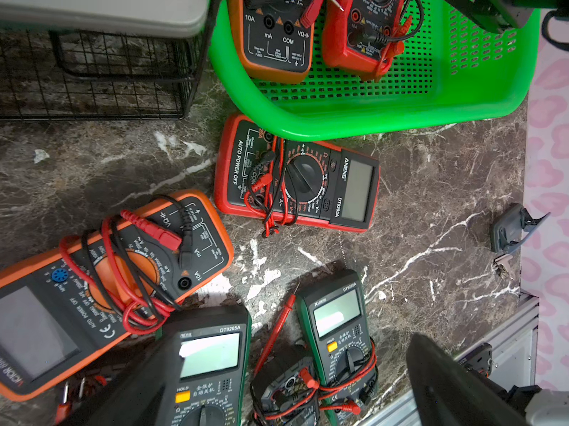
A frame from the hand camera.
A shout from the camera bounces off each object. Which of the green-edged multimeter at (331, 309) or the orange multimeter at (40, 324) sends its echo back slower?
The green-edged multimeter
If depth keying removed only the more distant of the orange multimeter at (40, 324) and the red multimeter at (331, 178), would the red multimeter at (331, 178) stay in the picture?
No
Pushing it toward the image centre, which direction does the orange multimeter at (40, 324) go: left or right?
Right
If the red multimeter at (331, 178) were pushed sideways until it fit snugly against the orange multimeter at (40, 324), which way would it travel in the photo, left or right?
Left
